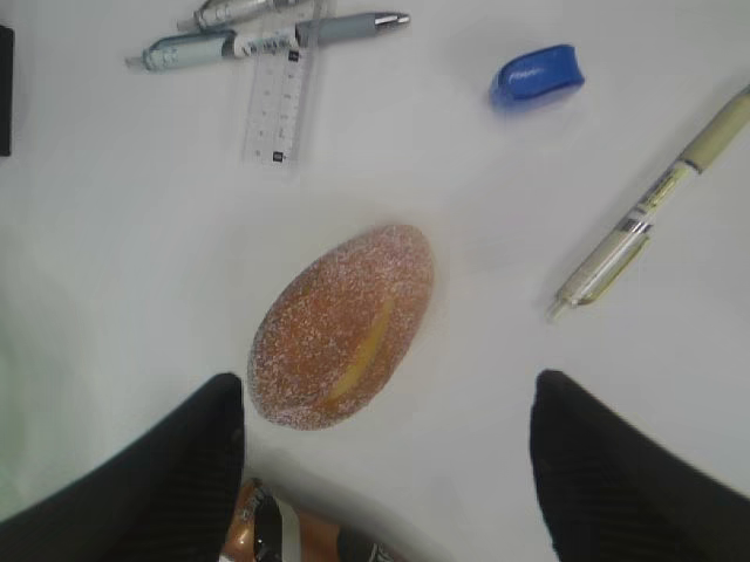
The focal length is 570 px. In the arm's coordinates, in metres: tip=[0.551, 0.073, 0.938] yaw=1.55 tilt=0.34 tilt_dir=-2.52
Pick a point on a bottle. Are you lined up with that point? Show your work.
Bottle: pixel (270, 532)
Going straight down, the gripper lands at: (453, 291)
Offset right in the picture ≈ -0.080 m
Offset up in the picture ≈ -0.111 m
Picture right, in the arm's axes = (cos(yaw), sin(yaw)) = (cos(1.55), sin(1.55)) = (0.021, 1.000)
Picture up, in the arm's axes = (-sin(yaw), cos(yaw)) = (-1.000, 0.021)
Move = offset right · picture right + offset up · picture up = -0.080 · (0.021, 1.000) + (-0.111) · (-1.000, 0.021) = (0.109, -0.082) m
New position = tip + move = (0.551, 0.073) + (0.109, -0.082) = (0.660, -0.009) m
Length of the move = √(0.109² + (-0.082)²) = 0.136 m
Lined up (within 0.02 m)? 0.136 ≥ 0.02, so no
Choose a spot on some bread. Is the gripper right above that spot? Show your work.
Bread: pixel (340, 328)
Going straight down, the gripper lands at: (453, 291)
Offset right in the picture ≈ -0.042 m
Offset up in the picture ≈ -0.008 m
Picture right, in the arm's axes = (cos(yaw), sin(yaw)) = (cos(1.55), sin(1.55)) = (0.021, 1.000)
Picture up, in the arm's axes = (-sin(yaw), cos(yaw)) = (-1.000, 0.021)
Move = offset right · picture right + offset up · picture up = -0.042 · (0.021, 1.000) + (-0.008) · (-1.000, 0.021) = (0.007, -0.042) m
New position = tip + move = (0.551, 0.073) + (0.007, -0.042) = (0.558, 0.031) m
Length of the move = √(0.007² + (-0.042)²) = 0.043 m
Lined up (within 0.02 m)? 0.043 ≥ 0.02, so no
